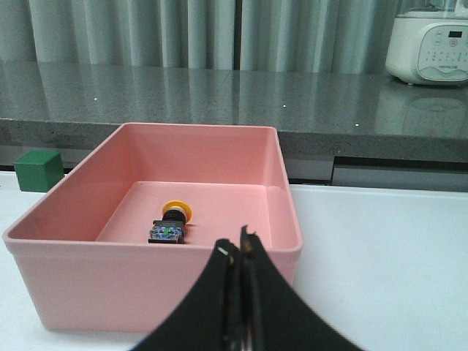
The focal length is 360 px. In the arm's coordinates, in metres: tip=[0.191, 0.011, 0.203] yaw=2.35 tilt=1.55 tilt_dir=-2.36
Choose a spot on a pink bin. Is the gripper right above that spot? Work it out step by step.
Pink bin: at (93, 273)
Where the gripper would land: below the picture
Gap right in the picture ≈ -0.118 m
Gap up in the picture ≈ 0.143 m
Picture right, in the arm's axes = (cos(yaw), sin(yaw)) = (cos(2.35), sin(2.35)) = (-0.703, 0.711)
Picture up, in the arm's axes = (-sin(yaw), cos(yaw)) = (-0.711, -0.703)
Move = gap right · picture right + gap up · picture up = -0.118 · (-0.703, 0.711) + 0.143 · (-0.711, -0.703) = (-0.019, -0.184) m
Target = tip + move = (0.191, 0.011) + (-0.019, -0.184) = (0.172, -0.173) m
Distance to move = √((-0.019)² + (-0.184)²) = 0.185 m
Lined up (within 0.02 m)? 0.185 ≥ 0.02, so no
